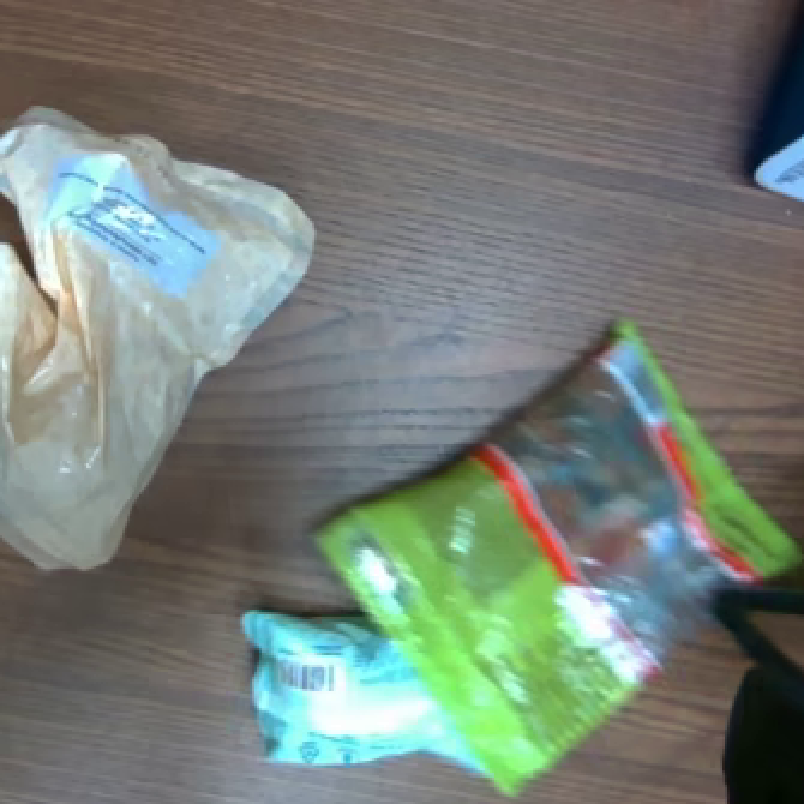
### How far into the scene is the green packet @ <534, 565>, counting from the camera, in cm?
That's 34.8 centimeters.

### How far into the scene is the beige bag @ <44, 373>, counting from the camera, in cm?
That's 30.4 centimeters.

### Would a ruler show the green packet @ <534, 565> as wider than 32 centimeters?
No

